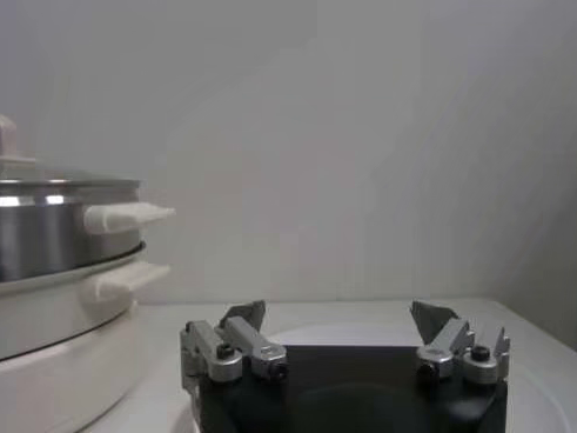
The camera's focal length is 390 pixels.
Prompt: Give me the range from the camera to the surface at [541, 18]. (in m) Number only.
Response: 0.623

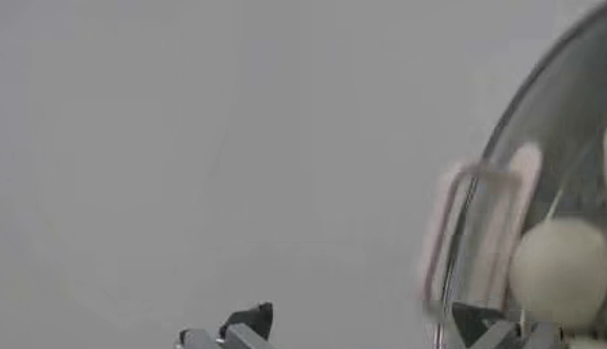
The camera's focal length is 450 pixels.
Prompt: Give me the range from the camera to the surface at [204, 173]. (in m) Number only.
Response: 0.547

